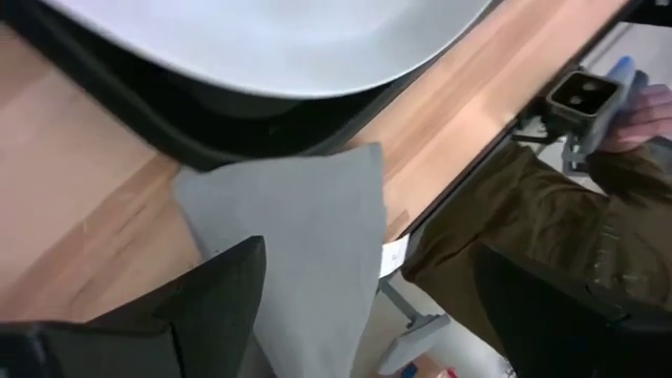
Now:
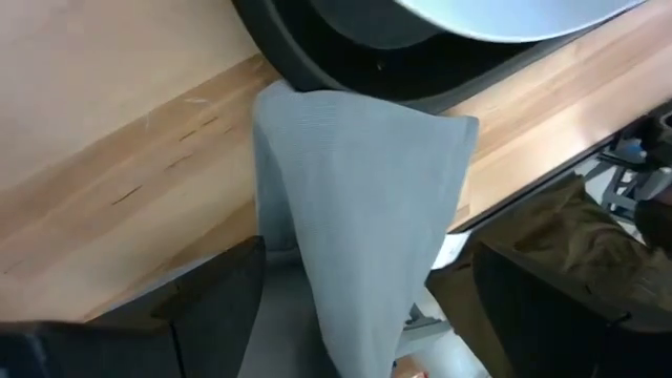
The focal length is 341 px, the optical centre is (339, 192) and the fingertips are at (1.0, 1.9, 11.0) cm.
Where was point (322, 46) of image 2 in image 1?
[215, 132]
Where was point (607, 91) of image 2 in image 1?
[496, 83]
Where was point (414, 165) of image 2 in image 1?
[325, 199]
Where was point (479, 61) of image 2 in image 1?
[356, 102]
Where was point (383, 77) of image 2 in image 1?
[278, 137]
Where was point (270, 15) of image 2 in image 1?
[158, 127]
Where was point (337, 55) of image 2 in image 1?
[231, 133]
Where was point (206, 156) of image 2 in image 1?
[146, 238]
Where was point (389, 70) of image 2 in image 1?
[281, 131]
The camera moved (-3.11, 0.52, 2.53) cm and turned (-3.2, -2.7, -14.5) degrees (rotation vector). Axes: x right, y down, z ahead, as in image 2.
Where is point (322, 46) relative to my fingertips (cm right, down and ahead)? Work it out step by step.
Same point in image 1: (215, 132)
Lens distortion: small
Without the rotation = (215, 132) rotated by (3.2, 2.7, 14.5) degrees = (252, 86)
Disparity in x = 252 - 322 = -70 px
Pixels from centre = 252 - 339 = -87 px
Depth = (focal length * move right - pixels from centre * move ahead) / disparity = (341 * (-3.11) - (-87) * 2.53) / (-70) = (-1060.51 - (-220.11)) / (-70) = -840.4 / (-70) = 12.0 cm
Right of the camera = (x - centre x) * depth / focal length = (322 - 339) * 12.0 / 341 = -0.6 cm
Down from the camera = (y - centre y) * depth / focal length = (46 - 192) * 12.0 / 341 = -5.1 cm
From the fingertips = (right, down, depth) - fingertips = (-0.6, -5.1, 12.0) - (1.0, 1.9, 11.0) = (-1.6, -7.0, 1.0) cm
Is that point where the fingertips would close? no
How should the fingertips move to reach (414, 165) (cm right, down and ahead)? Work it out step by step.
Same point in image 1: (325, 199)
Lens distortion: small
Without the rotation = (325, 199) rotated by (3.2, 2.7, 14.5) degrees = (342, 178)
Disparity in x = 342 - 414 = -72 px
Pixels from centre = 342 - 339 = 3 px
Depth = (focal length * move right - pixels from centre * move ahead) / disparity = (341 * (-3.11) - 3 * 2.53) / (-72) = (-1060.51 - 7.59) / (-72) = -1068.1 / (-72) = 14.8 cm
Right of the camera = (x - centre x) * depth / focal length = (414 - 339) * 14.8 / 341 = 3.3 cm
Down from the camera = (y - centre y) * depth / focal length = (165 - 192) * 14.8 / 341 = -1.2 cm
From the fingertips = (right, down, depth) - fingertips = (3.3, -1.2, 14.8) - (1.0, 1.9, 11.0) = (2.3, -3.1, 3.8) cm
Is that point where the fingertips would close? no
